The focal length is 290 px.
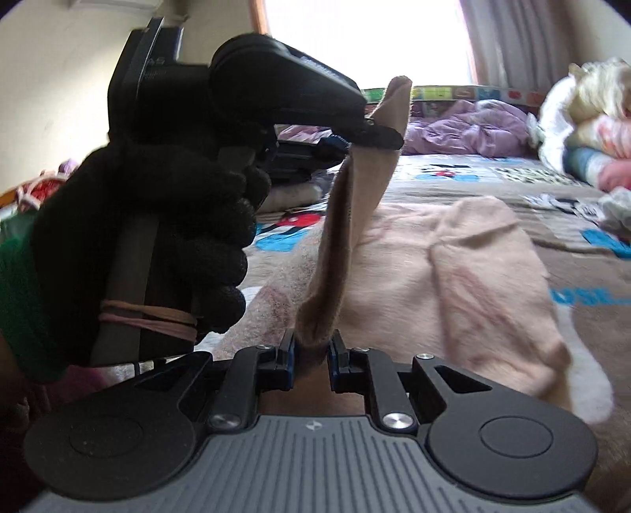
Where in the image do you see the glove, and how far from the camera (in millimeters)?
(209,260), 116 millimeters

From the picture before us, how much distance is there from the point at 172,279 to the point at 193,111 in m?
0.079

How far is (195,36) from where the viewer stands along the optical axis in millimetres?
1832

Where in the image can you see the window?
(366, 40)

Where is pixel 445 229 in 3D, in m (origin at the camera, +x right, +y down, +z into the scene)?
(0.171, -0.048, 0.352)

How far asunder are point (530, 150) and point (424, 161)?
0.673 meters

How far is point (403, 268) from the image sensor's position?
0.292 metres

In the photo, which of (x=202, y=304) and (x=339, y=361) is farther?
(x=202, y=304)

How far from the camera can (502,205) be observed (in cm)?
38.8

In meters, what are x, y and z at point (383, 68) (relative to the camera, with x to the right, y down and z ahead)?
(0.478, -1.337, 1.623)

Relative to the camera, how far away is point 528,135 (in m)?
1.091

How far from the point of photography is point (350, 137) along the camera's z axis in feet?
0.549

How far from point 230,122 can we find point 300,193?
1.671 feet

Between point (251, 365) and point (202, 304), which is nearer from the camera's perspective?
point (251, 365)

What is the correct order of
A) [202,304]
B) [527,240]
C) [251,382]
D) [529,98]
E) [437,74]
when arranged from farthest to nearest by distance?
[437,74], [529,98], [527,240], [202,304], [251,382]

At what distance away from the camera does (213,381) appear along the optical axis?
82mm

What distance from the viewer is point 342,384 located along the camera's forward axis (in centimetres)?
9.1

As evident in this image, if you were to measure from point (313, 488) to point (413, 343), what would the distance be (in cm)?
17.4

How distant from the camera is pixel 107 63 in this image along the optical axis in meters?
1.326
